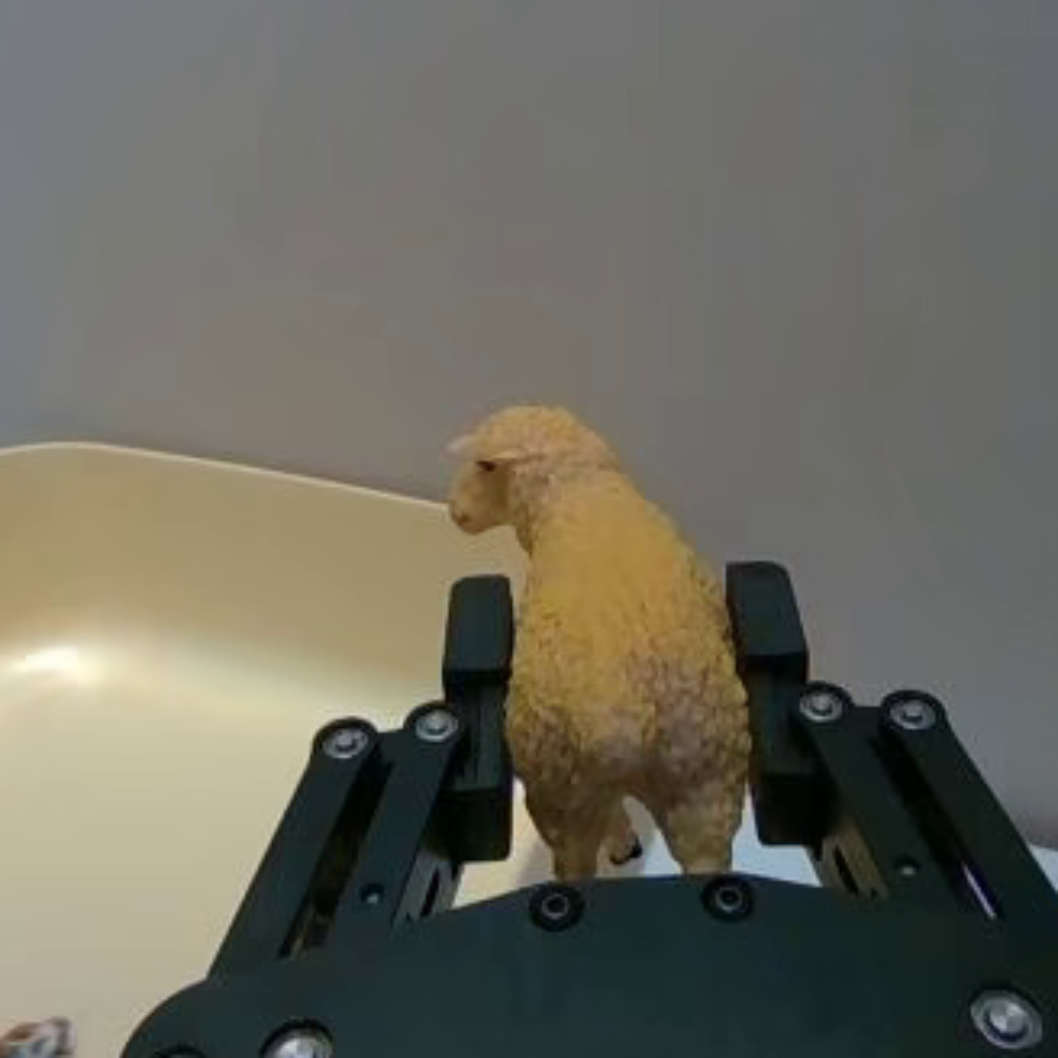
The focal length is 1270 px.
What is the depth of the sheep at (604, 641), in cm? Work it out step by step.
Real span ≈ 2.7 cm
Opposite edges: (515, 664), (724, 611)
Span in pixels = sqrt((724 - 515)^2 + (664 - 611)^2) = 216 px
Distance = focal length * real span / span in pixels = 1270 * 2.7 / 216 = 15.9 cm
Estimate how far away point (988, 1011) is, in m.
0.108
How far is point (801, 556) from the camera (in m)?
0.373
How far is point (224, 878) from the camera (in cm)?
35.8
